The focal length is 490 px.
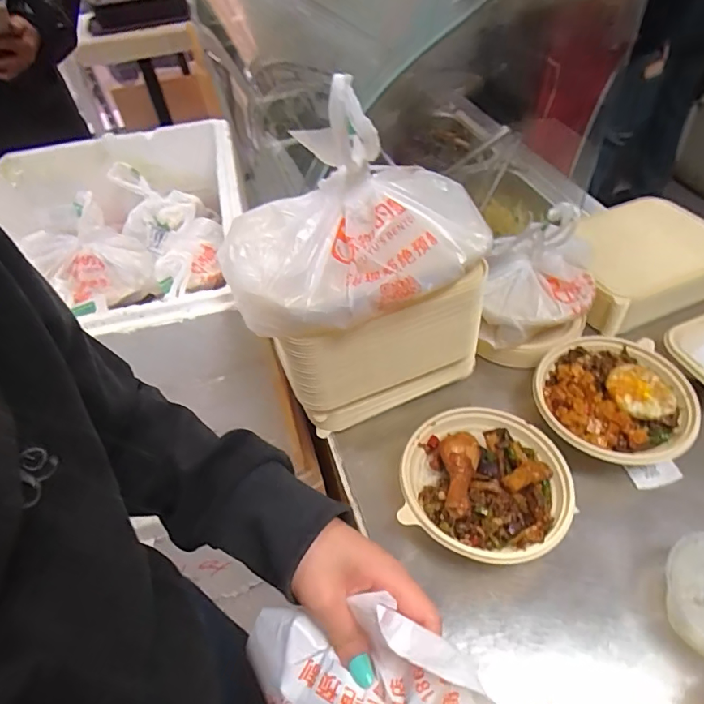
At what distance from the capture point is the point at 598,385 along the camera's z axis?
0.589 metres

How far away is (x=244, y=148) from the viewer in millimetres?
1391

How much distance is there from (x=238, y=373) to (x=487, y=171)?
2.512 feet

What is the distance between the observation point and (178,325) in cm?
58.3

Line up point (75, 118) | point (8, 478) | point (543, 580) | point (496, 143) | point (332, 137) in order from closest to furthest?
point (8, 478) → point (332, 137) → point (543, 580) → point (496, 143) → point (75, 118)

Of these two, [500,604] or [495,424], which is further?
[495,424]

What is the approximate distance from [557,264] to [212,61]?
1671 millimetres

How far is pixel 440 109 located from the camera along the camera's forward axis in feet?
4.323

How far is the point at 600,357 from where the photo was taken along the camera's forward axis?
61.2 cm

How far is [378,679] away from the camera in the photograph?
0.945 ft

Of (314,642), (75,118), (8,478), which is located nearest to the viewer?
(8,478)

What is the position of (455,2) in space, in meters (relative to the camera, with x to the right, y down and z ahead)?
(0.127, -0.431, 0.598)

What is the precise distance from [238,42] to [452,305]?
1626 mm

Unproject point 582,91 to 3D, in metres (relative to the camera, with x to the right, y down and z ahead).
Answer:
(0.569, -0.643, 1.196)

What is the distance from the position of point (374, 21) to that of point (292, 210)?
0.630m

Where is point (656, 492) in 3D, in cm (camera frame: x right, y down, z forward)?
(35.5, 16.4, 56.5)

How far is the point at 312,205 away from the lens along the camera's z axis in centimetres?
49.4

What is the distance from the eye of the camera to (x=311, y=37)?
1.264 metres

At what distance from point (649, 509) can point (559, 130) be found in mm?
883

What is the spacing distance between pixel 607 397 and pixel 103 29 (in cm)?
256.1

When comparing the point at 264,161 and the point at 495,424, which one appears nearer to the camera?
the point at 495,424

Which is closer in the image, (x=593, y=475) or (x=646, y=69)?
(x=593, y=475)

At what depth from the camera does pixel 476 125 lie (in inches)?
47.17
